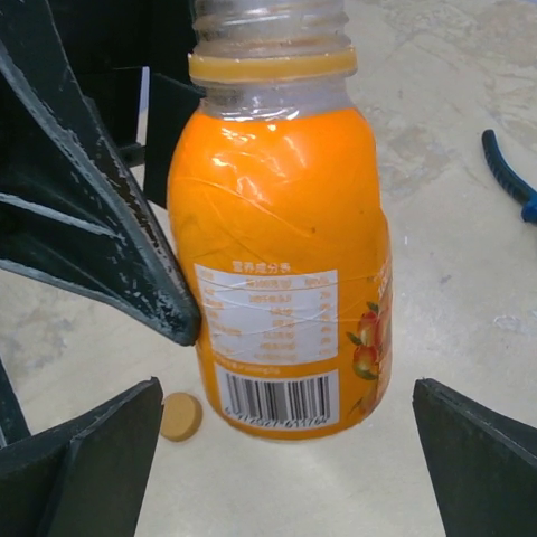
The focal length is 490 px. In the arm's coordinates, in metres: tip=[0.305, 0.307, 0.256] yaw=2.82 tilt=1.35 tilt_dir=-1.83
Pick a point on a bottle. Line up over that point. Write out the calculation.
Bottle: at (274, 204)
Spot straight below the gripper: (287, 394)
Gap right in the picture ≈ 0.015 m (as if seen from straight overhead; perspective puts the point's pixel left of the landing spot)
Gap up in the picture ≈ 0.021 m
Picture right, in the arm's axes = (cos(yaw), sin(yaw)) = (cos(2.82), sin(2.82)) = (-0.949, 0.316)
Picture up, in the arm's axes = (-sin(yaw), cos(yaw)) = (-0.316, -0.949)
Move = gap right × picture right + gap up × picture up = 0.015 × (-0.949, 0.316) + 0.021 × (-0.316, -0.949) = (-0.021, -0.015) m
New position = tip + move = (0.305, 0.307) + (-0.021, -0.015) = (0.284, 0.292) m
Length of the move = √((-0.021)² + (-0.015)²) = 0.026 m
Lined up already (within 0.02 m)? 0.026 ≥ 0.02, so no
